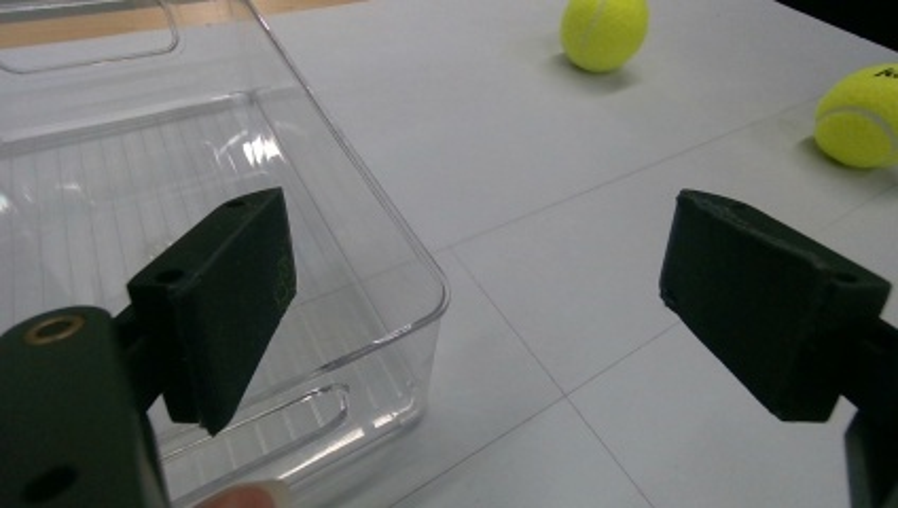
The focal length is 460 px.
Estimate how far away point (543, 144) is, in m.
0.303
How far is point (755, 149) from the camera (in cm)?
32.7
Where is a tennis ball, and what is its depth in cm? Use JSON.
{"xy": [856, 132], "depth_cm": 29.4}
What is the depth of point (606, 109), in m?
0.342
